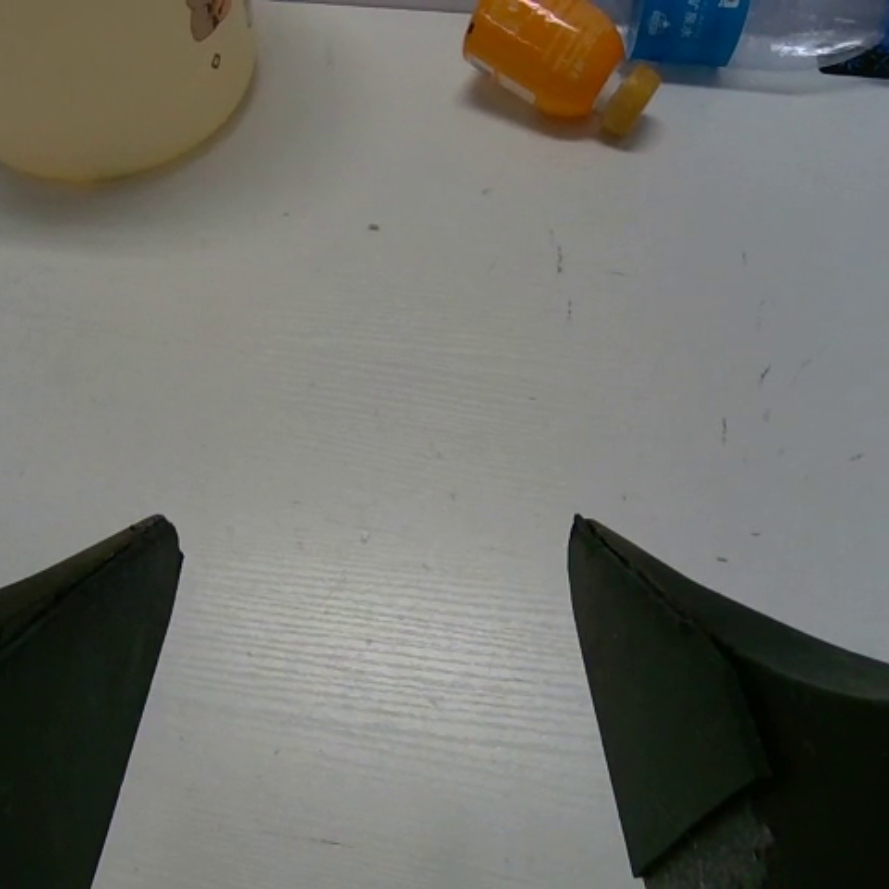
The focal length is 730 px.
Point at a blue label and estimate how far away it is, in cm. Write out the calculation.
Location: (684, 32)
Endpoints: (638, 33), (739, 33)
Size in the image = 739 - 638 = 101 px
Actual size: about 6.2 cm
Distance = focal length * actual size / size in the image = 730 * 6.2 / 101 = 44.8 cm
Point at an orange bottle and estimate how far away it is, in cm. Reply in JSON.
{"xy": [552, 50], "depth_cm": 42.6}
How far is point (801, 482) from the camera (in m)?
0.350
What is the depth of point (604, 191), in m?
0.441
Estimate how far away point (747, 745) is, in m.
0.073
